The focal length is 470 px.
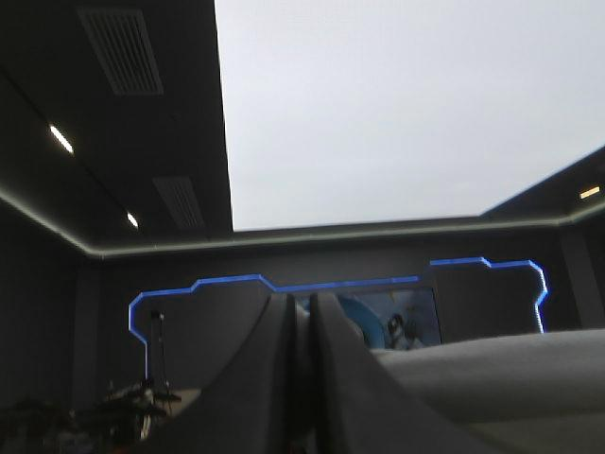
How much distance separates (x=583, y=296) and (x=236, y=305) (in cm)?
439.2

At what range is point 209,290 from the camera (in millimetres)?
5387

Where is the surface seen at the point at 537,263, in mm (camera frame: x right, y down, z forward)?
(3145, 786, 6215)

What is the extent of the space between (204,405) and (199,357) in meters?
5.304

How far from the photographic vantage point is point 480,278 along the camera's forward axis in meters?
6.072

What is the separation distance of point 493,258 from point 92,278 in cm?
501.1

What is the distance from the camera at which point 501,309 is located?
19.331ft

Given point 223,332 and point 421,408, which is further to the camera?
point 223,332

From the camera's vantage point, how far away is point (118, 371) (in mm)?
4911

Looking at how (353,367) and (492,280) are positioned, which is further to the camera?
(492,280)

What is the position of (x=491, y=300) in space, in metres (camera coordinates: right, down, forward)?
(2.428, 1.219, 5.942)

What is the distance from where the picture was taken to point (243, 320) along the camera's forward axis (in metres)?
5.263

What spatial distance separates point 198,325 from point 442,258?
320.3 cm

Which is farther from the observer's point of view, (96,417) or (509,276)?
(509,276)

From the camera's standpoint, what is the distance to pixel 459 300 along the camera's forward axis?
5907 mm

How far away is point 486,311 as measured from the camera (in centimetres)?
586.0

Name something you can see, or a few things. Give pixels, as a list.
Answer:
- T-shirt (510, 379)

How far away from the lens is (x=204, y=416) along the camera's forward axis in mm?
68
